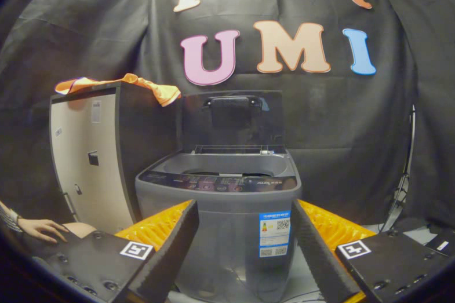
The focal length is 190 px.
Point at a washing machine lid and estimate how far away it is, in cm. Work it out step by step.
Pixel: (230, 119)
Edge pixels: (181, 122), (282, 116)
Size in the image = √((282 - 181)² + (122 - 116)²) = 101 px
Real size ≈ 34.9 cm
Distance from the camera = focal length × real size / size in the image = 190 × 34.9 / 101 = 65.7 cm
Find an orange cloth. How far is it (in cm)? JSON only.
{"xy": [166, 92], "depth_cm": 50.7}
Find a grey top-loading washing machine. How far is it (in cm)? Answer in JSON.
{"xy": [230, 171], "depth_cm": 59.6}
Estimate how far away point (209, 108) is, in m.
0.623
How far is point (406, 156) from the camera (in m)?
0.811
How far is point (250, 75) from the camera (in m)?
0.799
